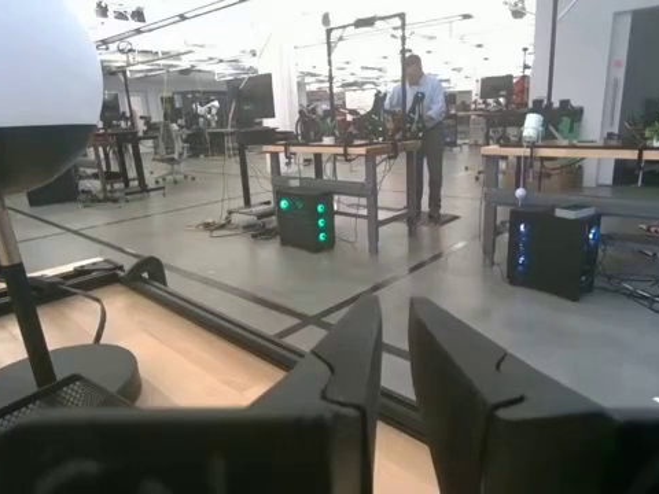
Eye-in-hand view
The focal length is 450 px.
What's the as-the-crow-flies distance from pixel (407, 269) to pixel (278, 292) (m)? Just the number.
0.92
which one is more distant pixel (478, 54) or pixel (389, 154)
pixel (478, 54)
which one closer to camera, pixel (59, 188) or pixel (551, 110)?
pixel (551, 110)
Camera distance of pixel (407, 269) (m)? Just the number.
3.11
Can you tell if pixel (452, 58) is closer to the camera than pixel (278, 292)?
No
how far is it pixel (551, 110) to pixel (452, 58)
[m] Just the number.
1.67
